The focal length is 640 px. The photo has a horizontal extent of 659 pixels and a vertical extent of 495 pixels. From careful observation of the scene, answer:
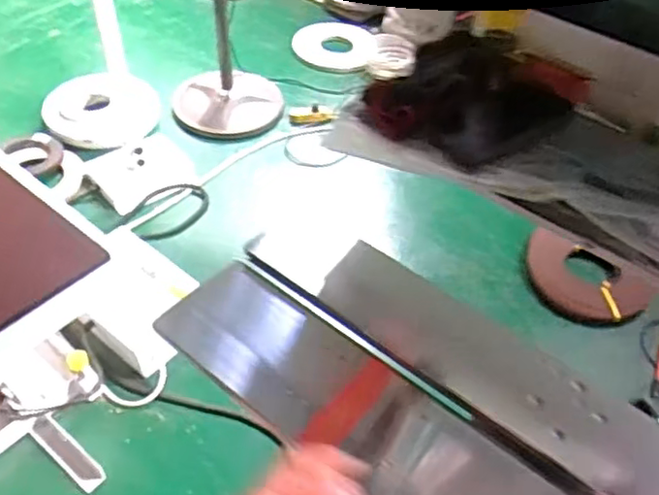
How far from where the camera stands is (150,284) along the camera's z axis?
185.8cm

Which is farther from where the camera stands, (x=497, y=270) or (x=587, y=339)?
(x=497, y=270)

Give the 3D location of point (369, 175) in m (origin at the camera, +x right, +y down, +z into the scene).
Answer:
(0.149, -0.266, 2.349)

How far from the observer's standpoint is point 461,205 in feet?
7.135

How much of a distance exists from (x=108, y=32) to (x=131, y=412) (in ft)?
3.583

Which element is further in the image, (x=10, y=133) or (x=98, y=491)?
(x=10, y=133)

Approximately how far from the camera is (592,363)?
1.830 meters

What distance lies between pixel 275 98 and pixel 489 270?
1120 mm

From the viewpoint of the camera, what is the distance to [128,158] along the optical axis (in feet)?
7.245

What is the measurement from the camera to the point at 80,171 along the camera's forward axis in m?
2.233

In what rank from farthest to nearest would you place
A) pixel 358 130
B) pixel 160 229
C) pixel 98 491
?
1. pixel 160 229
2. pixel 98 491
3. pixel 358 130

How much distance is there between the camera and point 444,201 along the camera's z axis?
86.56 inches

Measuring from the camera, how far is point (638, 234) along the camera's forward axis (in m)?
0.568

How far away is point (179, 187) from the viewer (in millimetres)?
2234

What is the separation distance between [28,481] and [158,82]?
1607mm

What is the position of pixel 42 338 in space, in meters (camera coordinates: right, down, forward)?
(-0.709, 0.224, 1.608)

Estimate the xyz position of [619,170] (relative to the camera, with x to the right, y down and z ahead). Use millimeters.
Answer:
(302, -80, 652)

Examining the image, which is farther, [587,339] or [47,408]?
[587,339]

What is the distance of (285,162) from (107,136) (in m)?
0.681

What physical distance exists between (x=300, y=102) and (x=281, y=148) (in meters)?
0.260

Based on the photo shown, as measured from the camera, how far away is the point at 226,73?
250.7 cm

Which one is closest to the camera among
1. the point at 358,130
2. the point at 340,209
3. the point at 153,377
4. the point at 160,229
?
the point at 358,130

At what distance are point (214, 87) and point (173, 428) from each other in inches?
55.63
